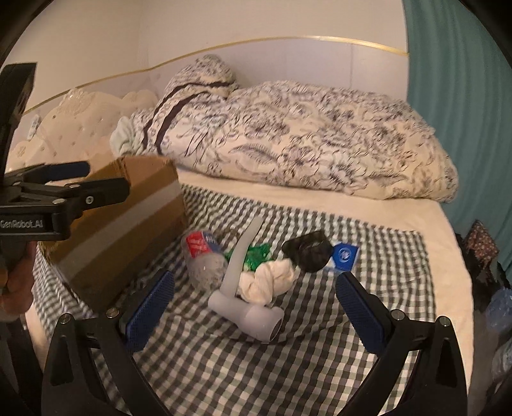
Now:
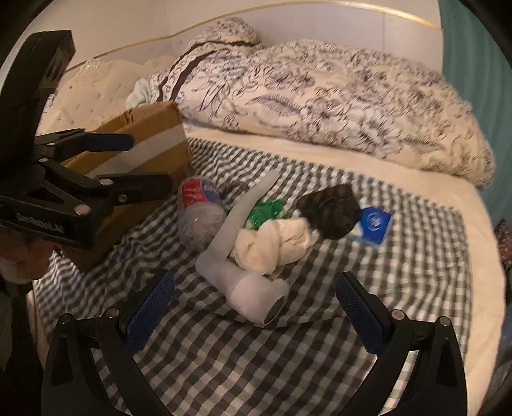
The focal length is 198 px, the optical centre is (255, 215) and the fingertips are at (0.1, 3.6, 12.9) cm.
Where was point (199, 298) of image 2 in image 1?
[215, 328]
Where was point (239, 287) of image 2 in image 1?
[247, 316]
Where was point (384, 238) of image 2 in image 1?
[353, 266]
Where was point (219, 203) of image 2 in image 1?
[220, 251]
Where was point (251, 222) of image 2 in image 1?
[247, 265]
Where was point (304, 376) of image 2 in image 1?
[305, 374]
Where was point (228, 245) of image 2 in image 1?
[233, 286]
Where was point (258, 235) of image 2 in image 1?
[256, 276]
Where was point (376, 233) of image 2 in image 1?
[346, 264]
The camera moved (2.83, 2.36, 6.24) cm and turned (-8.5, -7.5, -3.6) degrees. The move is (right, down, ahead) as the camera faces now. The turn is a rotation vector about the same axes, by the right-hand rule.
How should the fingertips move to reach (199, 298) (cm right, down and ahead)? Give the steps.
Match in image 1: (215, 328)
Lens distortion: too large to triangulate
Depth by eye: about 19.0 cm
Right of the camera: about -5.9 cm
Down from the camera: about 8.7 cm
From the fingertips = (right, down, depth) - fingertips = (-5.9, 8.7, 19.0) - (0.1, 3.6, 12.9) = (-6.0, 5.1, 6.1) cm
Is that point where the fingertips would close? no
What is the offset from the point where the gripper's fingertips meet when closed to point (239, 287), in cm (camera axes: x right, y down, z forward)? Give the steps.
Match in image 1: (247, 316)
Lens distortion: small
With the camera's turn undone = (247, 316) rotated by (8.5, 7.5, 3.6) degrees = (268, 282)
Parallax in x = 268 - 239 = 29 px
Pixels from centre = 268 - 255 = 13 px
Depth = (focal length * move right - pixels from centre * move ahead) / parallax = (198 * 2.83 - 13 * 6.24) / 29 = (560.34 - 81.12) / 29 = 479.22 / 29 = 16.5 cm
Right of the camera: about -1.4 cm
Down from the camera: about 6.3 cm
From the fingertips = (right, down, depth) - fingertips = (-1.4, 6.3, 16.5) - (0.1, 3.6, 12.9) = (-1.5, 2.7, 3.6) cm
Is that point where the fingertips would close? no
